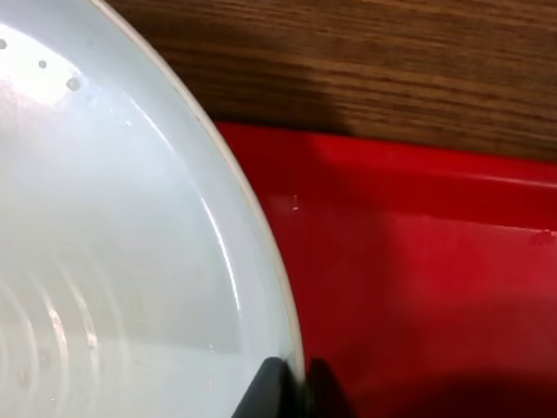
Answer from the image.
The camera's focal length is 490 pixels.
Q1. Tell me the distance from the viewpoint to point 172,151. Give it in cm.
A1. It's about 10.3 cm away.

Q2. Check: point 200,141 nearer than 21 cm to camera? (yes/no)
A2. Yes

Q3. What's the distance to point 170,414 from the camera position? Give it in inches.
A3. 4.5 in from the camera.

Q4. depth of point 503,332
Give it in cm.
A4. Roughly 11.3 cm from the viewpoint.

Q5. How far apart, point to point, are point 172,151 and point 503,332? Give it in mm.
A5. ~87 mm

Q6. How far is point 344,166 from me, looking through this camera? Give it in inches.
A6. Around 3.9 in.

